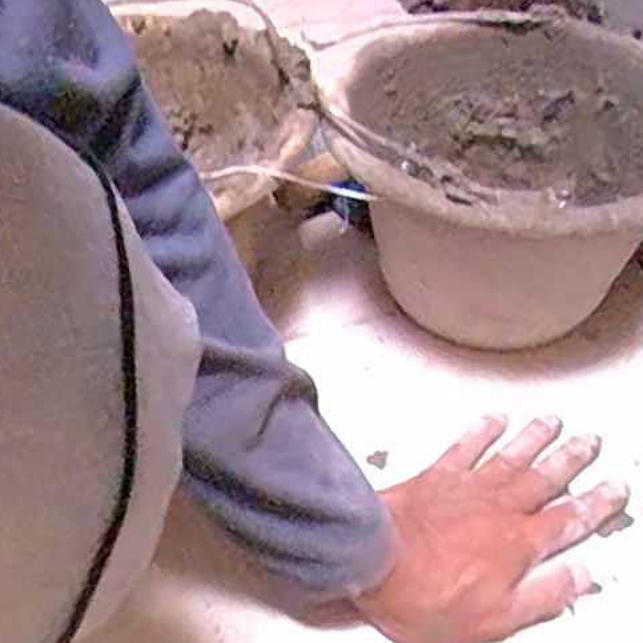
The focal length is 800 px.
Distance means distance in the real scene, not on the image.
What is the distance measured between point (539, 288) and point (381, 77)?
0.216 m

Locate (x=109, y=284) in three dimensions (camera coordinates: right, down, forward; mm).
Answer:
(-40, -7, 152)

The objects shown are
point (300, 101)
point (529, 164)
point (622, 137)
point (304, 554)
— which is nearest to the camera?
point (304, 554)

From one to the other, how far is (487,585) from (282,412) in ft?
0.508

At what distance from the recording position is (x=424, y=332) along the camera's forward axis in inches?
23.14

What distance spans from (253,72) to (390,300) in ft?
0.635

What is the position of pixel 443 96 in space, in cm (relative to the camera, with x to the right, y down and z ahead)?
(9.8, -18.1, 64.0)

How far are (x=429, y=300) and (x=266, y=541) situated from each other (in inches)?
9.92

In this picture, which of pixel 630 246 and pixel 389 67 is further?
pixel 389 67

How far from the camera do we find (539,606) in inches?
16.66

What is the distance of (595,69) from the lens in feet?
1.869

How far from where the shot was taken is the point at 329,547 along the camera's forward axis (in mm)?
371

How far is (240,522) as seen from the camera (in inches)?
14.13

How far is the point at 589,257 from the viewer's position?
465 mm

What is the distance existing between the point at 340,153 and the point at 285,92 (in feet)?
0.224

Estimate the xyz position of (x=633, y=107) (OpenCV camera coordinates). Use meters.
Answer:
(0.216, -0.149, 0.554)

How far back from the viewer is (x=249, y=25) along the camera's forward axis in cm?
57.1

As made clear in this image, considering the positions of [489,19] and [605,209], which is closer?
[605,209]

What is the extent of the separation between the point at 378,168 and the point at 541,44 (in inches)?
8.48

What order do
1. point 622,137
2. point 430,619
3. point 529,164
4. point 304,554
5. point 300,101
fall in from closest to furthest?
point 304,554
point 430,619
point 300,101
point 622,137
point 529,164

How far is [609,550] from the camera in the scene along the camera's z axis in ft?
1.525

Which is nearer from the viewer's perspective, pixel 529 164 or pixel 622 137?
pixel 622 137

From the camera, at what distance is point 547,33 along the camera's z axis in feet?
1.964
